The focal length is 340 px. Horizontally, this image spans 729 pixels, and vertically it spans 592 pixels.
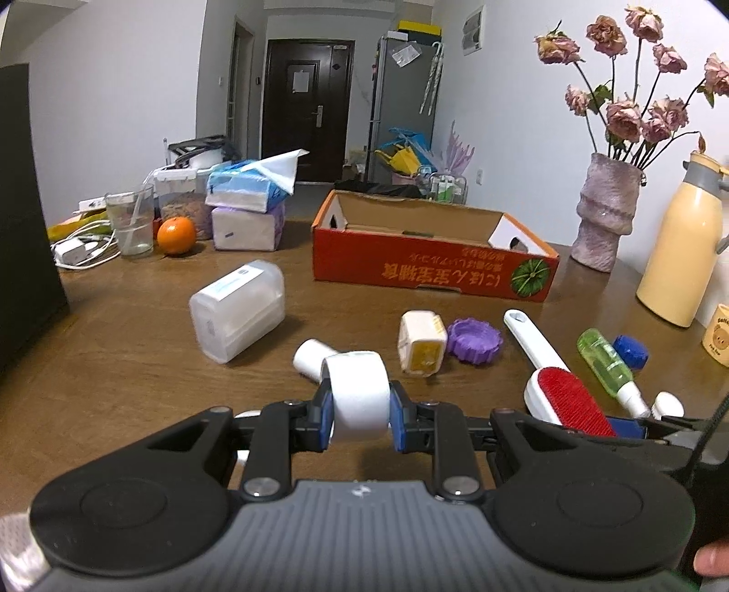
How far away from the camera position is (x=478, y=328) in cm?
32.9

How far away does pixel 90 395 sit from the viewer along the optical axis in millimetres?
216

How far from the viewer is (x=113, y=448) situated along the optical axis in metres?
0.18

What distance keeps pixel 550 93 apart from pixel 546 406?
140.9 cm

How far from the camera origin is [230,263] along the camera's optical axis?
45.4 centimetres

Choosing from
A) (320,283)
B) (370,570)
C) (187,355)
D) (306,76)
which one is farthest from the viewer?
(306,76)

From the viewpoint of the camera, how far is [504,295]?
431 millimetres

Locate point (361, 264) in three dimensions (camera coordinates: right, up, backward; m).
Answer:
(-0.003, 0.048, -0.412)

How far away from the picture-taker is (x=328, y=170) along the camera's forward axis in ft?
14.68

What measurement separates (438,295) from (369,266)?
0.09m

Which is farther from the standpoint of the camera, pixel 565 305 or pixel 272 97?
pixel 272 97

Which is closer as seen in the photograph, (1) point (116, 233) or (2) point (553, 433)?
(2) point (553, 433)

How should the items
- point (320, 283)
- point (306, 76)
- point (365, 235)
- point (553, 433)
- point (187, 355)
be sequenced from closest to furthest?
point (553, 433) < point (187, 355) < point (365, 235) < point (320, 283) < point (306, 76)

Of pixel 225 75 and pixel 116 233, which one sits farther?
pixel 225 75

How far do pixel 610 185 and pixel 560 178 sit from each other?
0.67 m

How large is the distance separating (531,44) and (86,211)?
1.78 meters

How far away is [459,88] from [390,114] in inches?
30.06

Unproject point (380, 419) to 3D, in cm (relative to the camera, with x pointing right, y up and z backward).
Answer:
(0.7, -4.6, -13.1)

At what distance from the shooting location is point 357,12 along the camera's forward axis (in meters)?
3.21

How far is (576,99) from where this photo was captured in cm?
49.3

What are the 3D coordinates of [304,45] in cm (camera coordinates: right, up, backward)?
(-77.5, 341.9, -351.8)

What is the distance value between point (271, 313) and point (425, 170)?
2.22 metres

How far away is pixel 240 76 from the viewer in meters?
3.11
